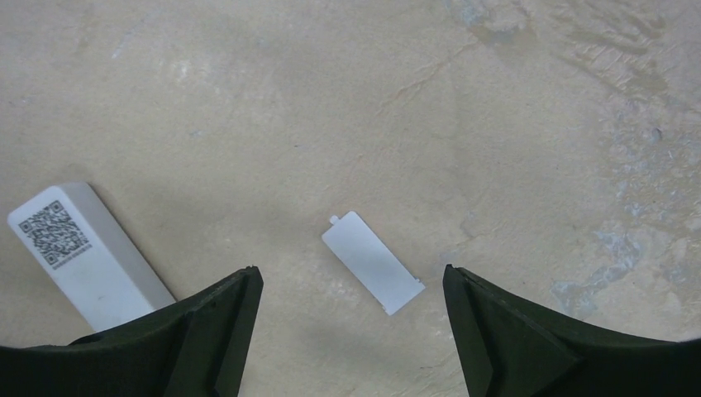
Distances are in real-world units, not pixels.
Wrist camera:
spatial distance the spot at (88, 307) to the spot at (213, 119):
118 millimetres
3D dist the spot at (493, 192) to the spot at (344, 160):
83 millimetres
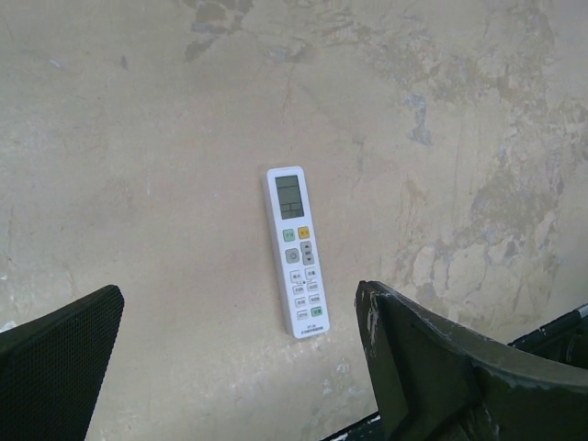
spatial distance the spot at (503, 73) to the spot at (444, 244):
229 millimetres
3D dist the spot at (538, 189) to the spot at (430, 50):
211 millimetres
